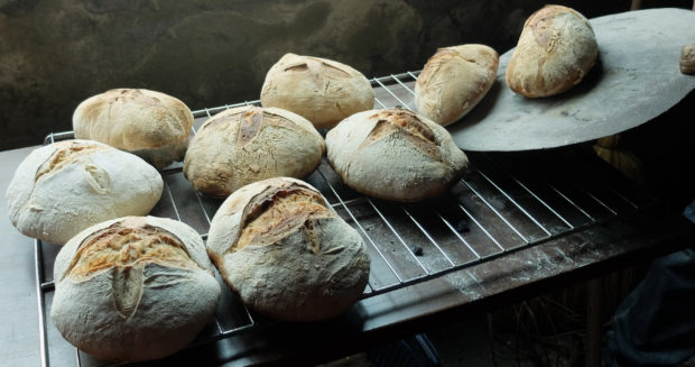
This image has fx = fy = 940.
Tell me how wide the bread with curved slash at (133, 288) is. Answer in a sentence.
Answer: That'd be about 0.7 feet.
Before I do anything, I need to know how wide the crusty bread loaf at (287, 251) is. Tell me briefly.
Answer: About 0.7 feet.
How far is the bread with curved slash at (133, 288) from the crusty bread loaf at (287, 251)? Tell me briefly.
Answer: Looks like 0.7 feet.
